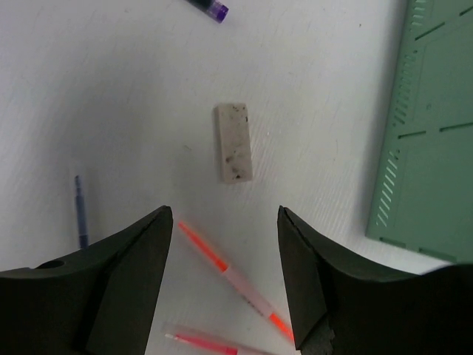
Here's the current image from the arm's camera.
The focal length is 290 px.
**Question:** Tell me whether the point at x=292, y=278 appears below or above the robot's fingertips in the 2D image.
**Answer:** Below

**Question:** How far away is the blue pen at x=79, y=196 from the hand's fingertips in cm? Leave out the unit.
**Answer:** 10.1

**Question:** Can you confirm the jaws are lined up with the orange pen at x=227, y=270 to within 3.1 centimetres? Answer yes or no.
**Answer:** No

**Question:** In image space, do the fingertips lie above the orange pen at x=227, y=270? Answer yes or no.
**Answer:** Yes

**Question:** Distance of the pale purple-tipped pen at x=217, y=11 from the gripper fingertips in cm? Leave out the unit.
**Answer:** 14.6

